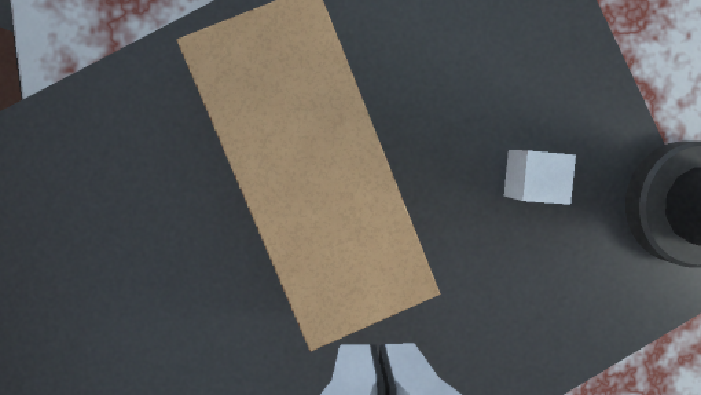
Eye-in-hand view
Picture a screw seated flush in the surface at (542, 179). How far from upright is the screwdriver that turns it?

approx. 0°

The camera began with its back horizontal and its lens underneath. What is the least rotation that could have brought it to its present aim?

approx. 9°

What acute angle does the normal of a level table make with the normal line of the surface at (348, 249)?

approx. 0°

